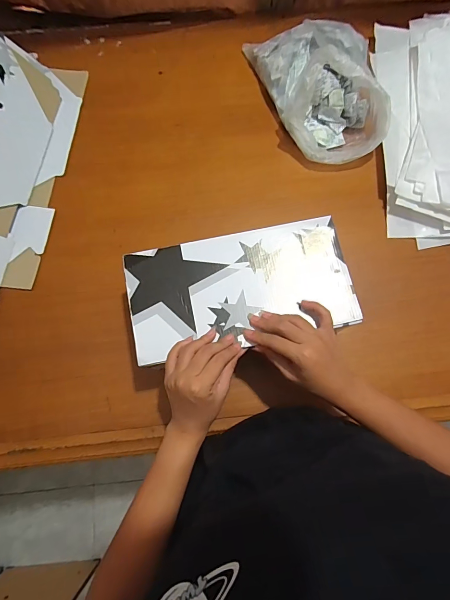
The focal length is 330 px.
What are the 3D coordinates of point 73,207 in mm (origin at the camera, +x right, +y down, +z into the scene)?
(-249, -152, 549)

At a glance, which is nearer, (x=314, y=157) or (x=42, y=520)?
(x=314, y=157)

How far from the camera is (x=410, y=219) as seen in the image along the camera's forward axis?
521mm

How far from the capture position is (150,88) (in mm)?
603

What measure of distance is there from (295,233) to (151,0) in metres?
0.513

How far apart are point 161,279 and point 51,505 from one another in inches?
43.40

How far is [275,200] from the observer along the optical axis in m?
0.548

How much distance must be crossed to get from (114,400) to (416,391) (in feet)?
1.455

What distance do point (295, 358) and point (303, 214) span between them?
276 mm

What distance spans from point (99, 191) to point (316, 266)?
0.380m

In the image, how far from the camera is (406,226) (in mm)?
528

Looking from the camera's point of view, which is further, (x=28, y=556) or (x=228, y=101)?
(x=28, y=556)

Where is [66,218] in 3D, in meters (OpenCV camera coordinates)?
(-0.259, -0.133, 0.547)

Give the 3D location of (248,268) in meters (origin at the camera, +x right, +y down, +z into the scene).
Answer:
(0.031, -0.040, 0.424)

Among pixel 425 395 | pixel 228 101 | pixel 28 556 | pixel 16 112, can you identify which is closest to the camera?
pixel 425 395

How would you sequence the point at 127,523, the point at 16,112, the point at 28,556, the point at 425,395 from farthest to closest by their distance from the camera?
the point at 28,556
the point at 16,112
the point at 425,395
the point at 127,523

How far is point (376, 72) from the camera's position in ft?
1.908

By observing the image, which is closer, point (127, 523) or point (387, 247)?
point (127, 523)

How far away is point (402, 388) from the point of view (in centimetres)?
48.3

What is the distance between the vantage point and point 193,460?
37.0cm

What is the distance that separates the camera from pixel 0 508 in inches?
43.18

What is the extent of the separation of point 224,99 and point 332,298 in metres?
0.426

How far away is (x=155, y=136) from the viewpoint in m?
0.586
